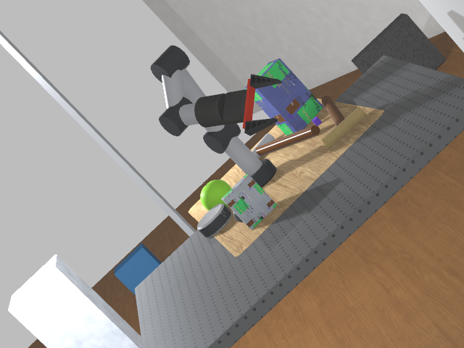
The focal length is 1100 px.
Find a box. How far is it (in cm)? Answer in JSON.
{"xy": [286, 98], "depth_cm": 270.0}
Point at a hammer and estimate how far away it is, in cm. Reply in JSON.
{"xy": [284, 141], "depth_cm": 267.3}
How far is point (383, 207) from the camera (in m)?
4.431
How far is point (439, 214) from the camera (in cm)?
397.2
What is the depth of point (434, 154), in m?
1.995
